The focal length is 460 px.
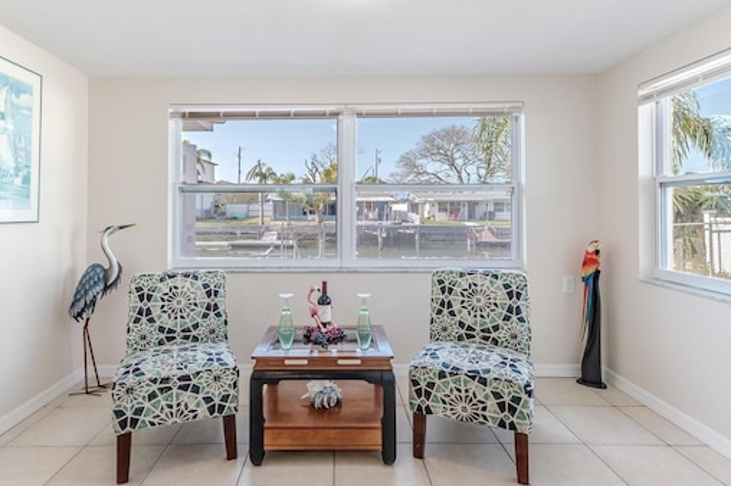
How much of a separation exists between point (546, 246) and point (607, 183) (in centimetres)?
62

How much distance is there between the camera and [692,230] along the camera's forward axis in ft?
9.52

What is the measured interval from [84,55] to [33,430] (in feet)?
7.83

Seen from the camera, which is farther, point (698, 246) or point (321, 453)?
point (698, 246)

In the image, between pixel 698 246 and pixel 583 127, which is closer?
pixel 698 246

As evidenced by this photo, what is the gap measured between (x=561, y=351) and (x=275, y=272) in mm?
2312

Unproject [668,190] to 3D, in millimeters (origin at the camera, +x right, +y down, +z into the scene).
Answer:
(1944, -336, 3095)

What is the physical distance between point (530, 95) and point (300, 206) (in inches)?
77.2

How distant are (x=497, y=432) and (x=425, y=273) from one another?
1291 mm

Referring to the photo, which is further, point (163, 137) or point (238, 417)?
point (163, 137)

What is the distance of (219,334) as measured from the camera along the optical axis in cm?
278

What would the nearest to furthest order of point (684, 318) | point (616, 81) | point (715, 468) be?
point (715, 468), point (684, 318), point (616, 81)

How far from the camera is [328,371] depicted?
233cm

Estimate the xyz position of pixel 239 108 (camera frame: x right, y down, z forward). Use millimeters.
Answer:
(-983, -1043, 3547)

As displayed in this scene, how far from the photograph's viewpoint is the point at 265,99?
139 inches

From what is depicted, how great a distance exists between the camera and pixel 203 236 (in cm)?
366

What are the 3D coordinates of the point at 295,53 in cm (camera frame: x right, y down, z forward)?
(-47, -125, 304)

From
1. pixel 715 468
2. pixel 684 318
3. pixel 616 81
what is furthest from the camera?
pixel 616 81

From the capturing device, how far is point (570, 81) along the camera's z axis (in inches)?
142

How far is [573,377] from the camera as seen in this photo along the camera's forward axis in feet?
11.9

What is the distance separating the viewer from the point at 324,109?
3609 mm

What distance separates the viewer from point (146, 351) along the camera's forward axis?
2.55 m

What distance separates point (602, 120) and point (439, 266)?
5.34ft
